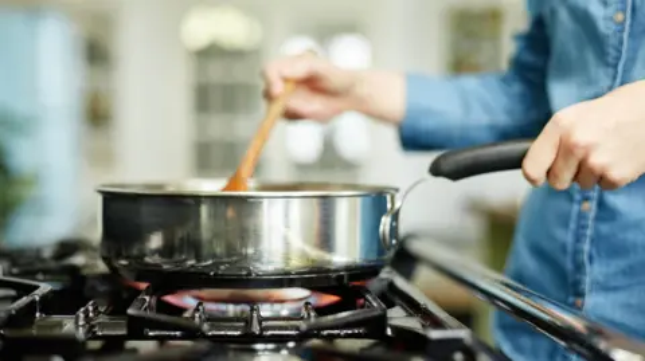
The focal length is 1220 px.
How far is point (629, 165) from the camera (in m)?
0.921
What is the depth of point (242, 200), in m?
0.954
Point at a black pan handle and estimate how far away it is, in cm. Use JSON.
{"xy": [480, 160], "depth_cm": 97.7}
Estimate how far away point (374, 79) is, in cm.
127.0
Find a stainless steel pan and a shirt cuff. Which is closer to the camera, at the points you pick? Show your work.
Stainless steel pan: at (268, 227), depth: about 95.6 cm
Shirt cuff: at (422, 114), depth: about 128.1 cm
Depths: 95.6 < 128.1
Answer: stainless steel pan
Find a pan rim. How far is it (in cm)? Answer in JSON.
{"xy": [218, 184], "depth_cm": 124.2}
